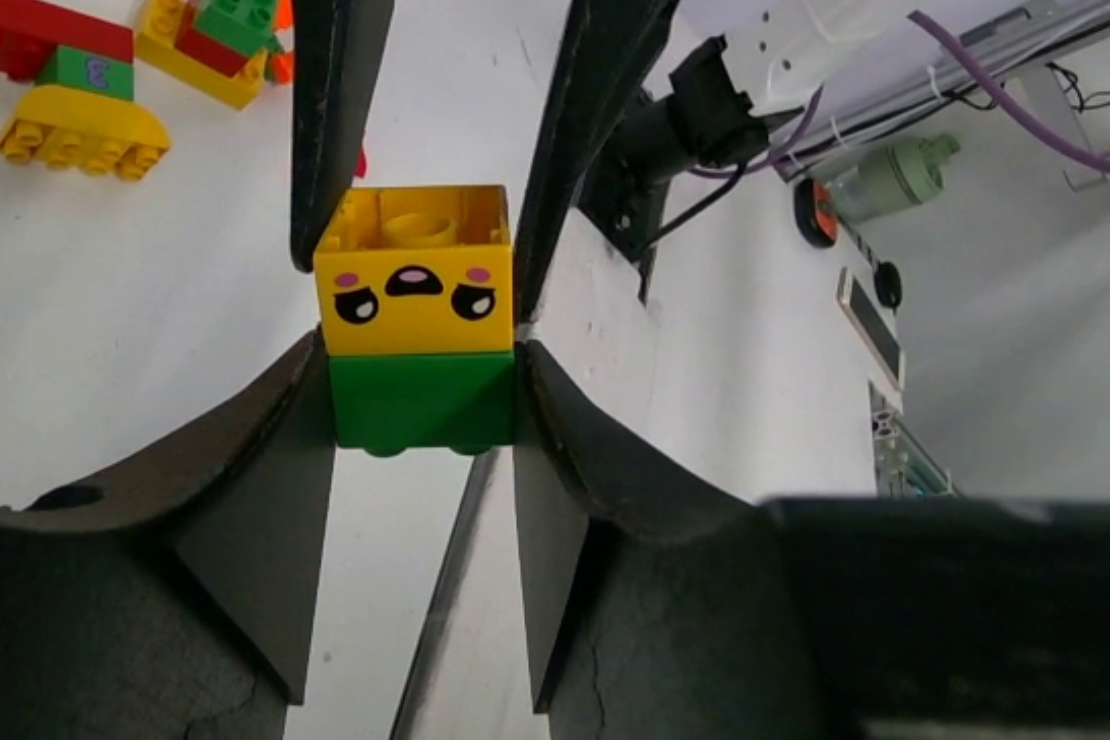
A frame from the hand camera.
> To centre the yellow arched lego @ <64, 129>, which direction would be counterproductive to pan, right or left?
Right.
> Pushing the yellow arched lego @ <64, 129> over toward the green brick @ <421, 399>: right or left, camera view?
Right.
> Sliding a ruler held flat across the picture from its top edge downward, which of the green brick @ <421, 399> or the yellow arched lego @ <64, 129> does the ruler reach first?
The yellow arched lego.
